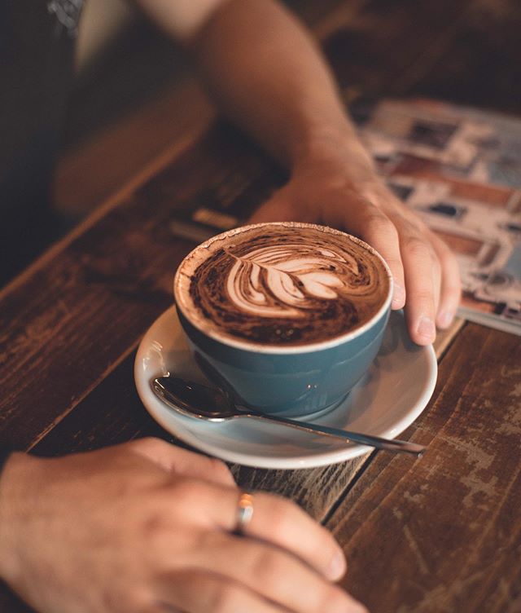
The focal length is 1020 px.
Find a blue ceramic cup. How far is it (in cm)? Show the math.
Location: (277, 363)
Endpoints: (184, 330), (369, 364)
Apparent span = √((369 − 184)² + (364 − 330)²) = 188 px
Actual span ≈ 9.0 cm
Distance = focal length × actual span ÷ apparent span = 1020 × 9.0 ÷ 188 = 48.8 cm
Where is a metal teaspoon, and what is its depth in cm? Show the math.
Location: (225, 409)
Endpoints: (152, 390), (423, 451)
Apparent span = √((423 − 152)² + (451 − 390)²) = 278 px
Actual span ≈ 13.9 cm
Distance = focal length × actual span ÷ apparent span = 1020 × 13.9 ÷ 278 = 51.0 cm
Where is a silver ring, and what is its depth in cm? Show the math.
Location: (243, 512)
Endpoints: (240, 534), (247, 491)
Apparent span = √((247 − 240)² + (534 − 491)²) = 44 px
Actual span ≈ 1.8 cm
Distance = focal length × actual span ÷ apparent span = 1020 × 1.8 ÷ 44 = 41.7 cm
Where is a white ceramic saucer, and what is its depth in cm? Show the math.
Location: (283, 443)
Endpoints: (142, 399), (425, 402)
Apparent span = √((425 − 142)² + (402 − 399)²) = 283 px
Actual span ≈ 14.1 cm
Distance = focal length × actual span ÷ apparent span = 1020 × 14.1 ÷ 283 = 50.8 cm
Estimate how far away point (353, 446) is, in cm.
47.7
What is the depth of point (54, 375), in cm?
55.9
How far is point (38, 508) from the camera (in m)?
0.452
